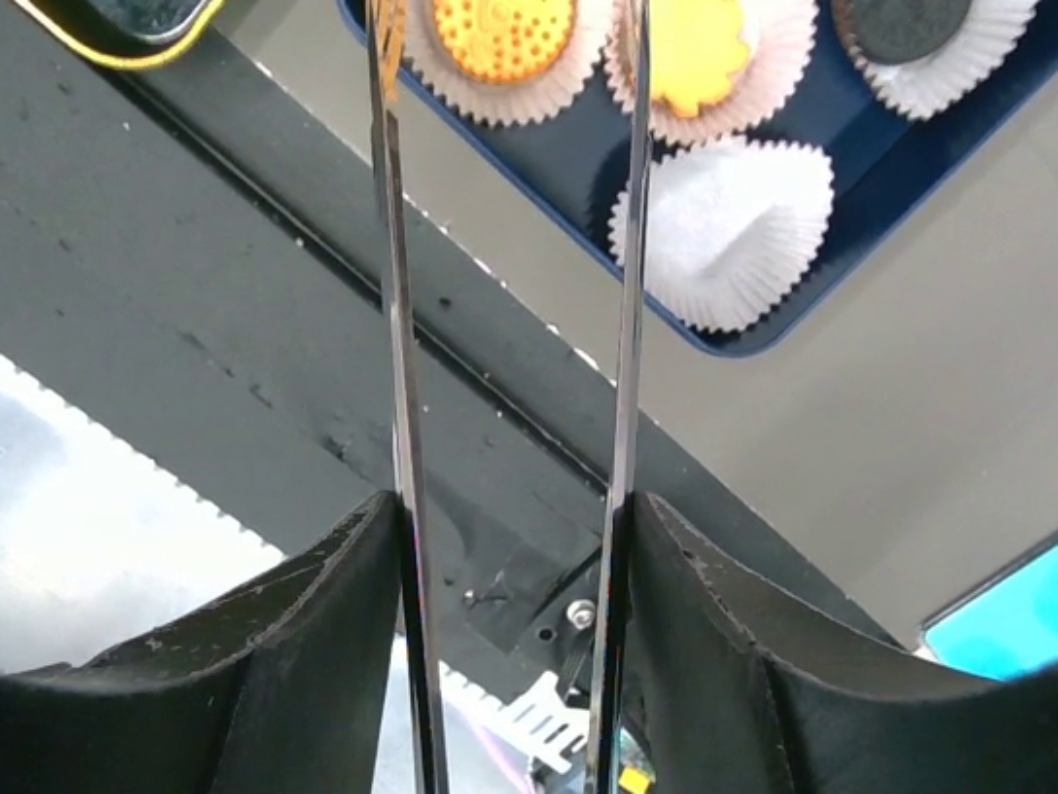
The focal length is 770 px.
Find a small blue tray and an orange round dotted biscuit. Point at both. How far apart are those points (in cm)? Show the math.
Small blue tray: at (566, 162), depth ~ 28.9 cm
Orange round dotted biscuit: at (502, 2), depth ~ 25.9 cm
Gap across the image ~ 5.1 cm
Depth gap = 28.9 - 25.9 = 3.0 cm
Total distance = sqrt(gap across the image**2 + depth gap**2) = sqrt(5.1**2 + 3.0**2) = 5.9 cm
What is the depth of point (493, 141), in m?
0.286
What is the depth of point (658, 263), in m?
0.303
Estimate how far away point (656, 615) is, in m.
0.115
